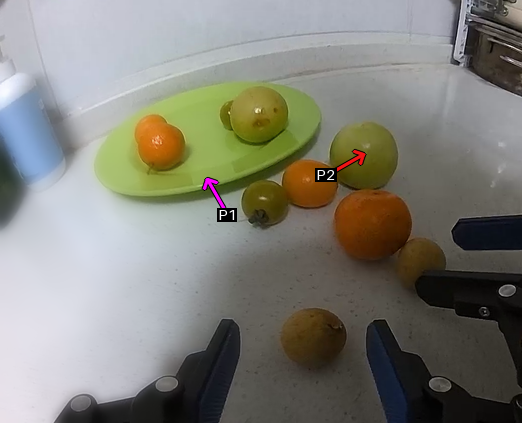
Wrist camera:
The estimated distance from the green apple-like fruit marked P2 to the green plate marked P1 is 10.8 cm.
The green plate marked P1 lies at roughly 21.3 cm from the camera.
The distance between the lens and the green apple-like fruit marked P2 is 19.2 cm.
